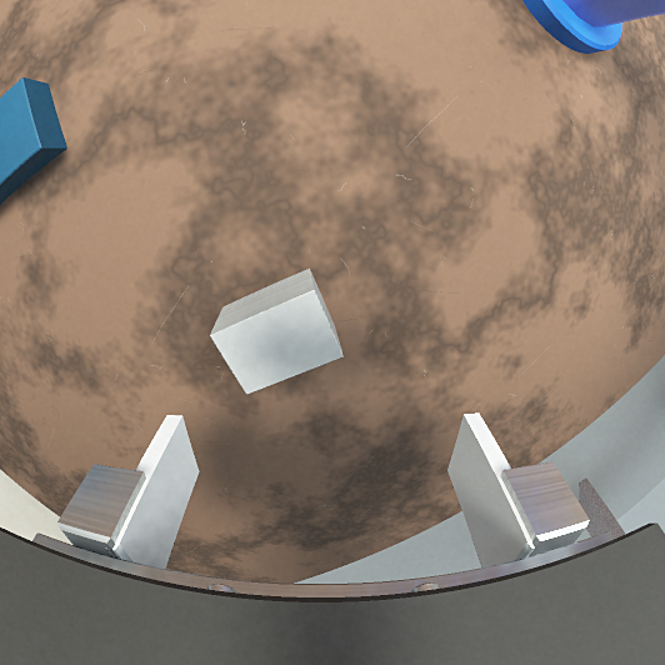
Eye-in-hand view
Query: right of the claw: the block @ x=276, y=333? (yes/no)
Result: no
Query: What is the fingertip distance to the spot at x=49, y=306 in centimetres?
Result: Distance is 20.8 cm.
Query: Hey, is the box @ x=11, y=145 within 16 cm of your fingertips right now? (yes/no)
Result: no
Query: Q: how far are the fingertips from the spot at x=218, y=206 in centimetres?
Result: That's about 13.6 cm.
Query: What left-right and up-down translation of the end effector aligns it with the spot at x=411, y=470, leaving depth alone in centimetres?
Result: Roughly 7.8 cm right and 14.6 cm down.
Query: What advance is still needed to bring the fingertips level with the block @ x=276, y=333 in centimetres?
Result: Approximately 7.2 cm.
